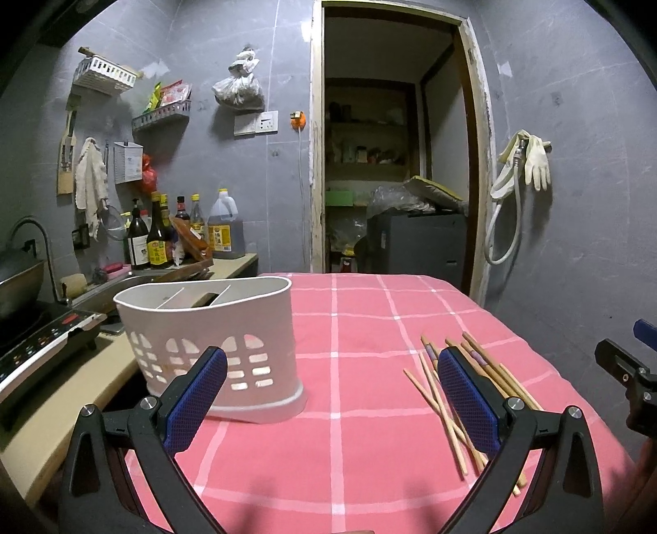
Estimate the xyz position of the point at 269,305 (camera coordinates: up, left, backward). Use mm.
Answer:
(-21, 45, -187)

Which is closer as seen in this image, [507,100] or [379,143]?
[507,100]

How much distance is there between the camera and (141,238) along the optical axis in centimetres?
70.1

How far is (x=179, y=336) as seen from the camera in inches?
6.91

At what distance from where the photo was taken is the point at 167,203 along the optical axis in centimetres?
84.7

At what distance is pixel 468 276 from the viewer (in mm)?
1054

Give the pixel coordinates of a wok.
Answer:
(19, 284)

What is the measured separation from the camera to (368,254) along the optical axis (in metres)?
1.732

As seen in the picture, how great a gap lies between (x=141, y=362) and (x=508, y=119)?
1.373m

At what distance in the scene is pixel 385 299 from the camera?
1.567 feet

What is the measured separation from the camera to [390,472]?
0.153 m

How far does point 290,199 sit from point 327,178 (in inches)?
51.80

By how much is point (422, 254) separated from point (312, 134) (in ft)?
2.800

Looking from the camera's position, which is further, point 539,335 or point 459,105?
point 459,105

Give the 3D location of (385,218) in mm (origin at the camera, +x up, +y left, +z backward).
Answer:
(324, -309, -1347)

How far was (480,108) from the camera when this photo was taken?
0.770m

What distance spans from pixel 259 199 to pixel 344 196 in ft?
4.125

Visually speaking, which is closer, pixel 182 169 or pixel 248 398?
pixel 248 398
